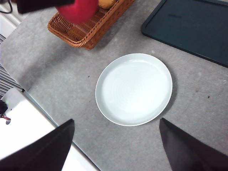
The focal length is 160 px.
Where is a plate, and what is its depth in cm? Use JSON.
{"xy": [134, 89], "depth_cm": 38.9}
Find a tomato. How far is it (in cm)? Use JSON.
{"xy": [78, 8], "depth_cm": 25.4}
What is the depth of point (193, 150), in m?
0.078
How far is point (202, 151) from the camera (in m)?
0.077
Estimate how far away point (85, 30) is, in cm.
53.7
